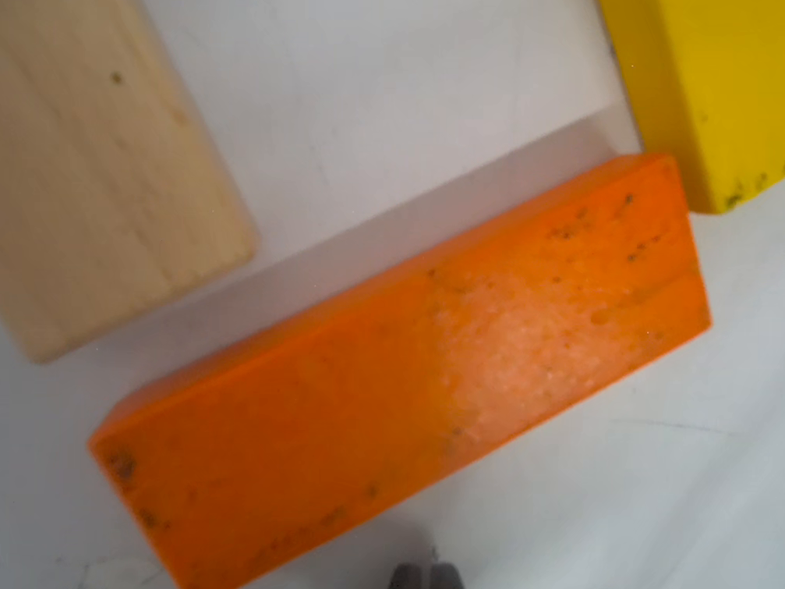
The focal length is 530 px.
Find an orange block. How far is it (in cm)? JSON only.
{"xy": [280, 441], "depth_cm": 7.3}
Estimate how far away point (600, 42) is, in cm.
8.4
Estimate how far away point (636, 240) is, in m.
0.078
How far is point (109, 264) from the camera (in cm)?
6.1
